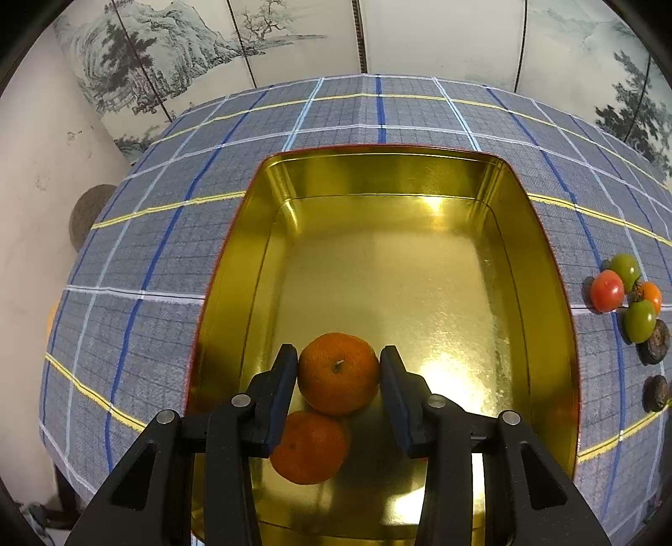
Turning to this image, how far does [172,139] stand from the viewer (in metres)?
0.345

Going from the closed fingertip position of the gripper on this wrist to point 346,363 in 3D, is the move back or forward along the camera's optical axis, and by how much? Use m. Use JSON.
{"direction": "back", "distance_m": 0.023}

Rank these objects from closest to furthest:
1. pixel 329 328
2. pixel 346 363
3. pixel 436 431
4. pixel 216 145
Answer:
pixel 436 431
pixel 346 363
pixel 329 328
pixel 216 145

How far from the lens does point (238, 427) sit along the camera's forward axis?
6.4 centimetres

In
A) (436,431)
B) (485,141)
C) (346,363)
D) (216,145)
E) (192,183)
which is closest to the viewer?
(436,431)

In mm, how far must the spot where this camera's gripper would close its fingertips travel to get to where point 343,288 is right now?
44

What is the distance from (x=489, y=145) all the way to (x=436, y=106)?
0.347 feet

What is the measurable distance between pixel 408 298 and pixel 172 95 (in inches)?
52.06

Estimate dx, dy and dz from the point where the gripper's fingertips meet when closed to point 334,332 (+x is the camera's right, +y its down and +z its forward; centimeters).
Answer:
(-0.1, -0.7, 1.8)

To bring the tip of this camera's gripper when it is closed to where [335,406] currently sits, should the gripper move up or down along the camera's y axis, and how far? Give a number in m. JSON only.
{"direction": "down", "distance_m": 0.020}

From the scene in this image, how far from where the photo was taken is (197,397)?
0.320 feet

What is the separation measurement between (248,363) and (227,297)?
0.043m

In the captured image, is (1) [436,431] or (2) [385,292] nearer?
(1) [436,431]

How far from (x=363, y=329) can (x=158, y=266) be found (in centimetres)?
19.4

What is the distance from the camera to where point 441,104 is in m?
0.273

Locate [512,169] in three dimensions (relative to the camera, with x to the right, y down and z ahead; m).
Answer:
(0.117, -0.076, 0.129)

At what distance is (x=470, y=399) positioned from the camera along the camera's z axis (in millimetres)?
119

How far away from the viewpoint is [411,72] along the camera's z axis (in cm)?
55.3

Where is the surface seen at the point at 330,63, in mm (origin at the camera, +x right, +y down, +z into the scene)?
(-18, -694, 588)

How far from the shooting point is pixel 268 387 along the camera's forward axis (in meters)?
0.084

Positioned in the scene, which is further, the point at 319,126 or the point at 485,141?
the point at 319,126

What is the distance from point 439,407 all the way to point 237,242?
0.129 metres

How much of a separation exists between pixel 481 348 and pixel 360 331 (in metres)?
0.074

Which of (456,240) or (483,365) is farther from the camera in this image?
(456,240)

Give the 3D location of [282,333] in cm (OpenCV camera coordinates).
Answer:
(-3.3, 3.0, 15.2)

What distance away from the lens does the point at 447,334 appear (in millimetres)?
138

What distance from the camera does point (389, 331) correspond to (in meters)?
0.145
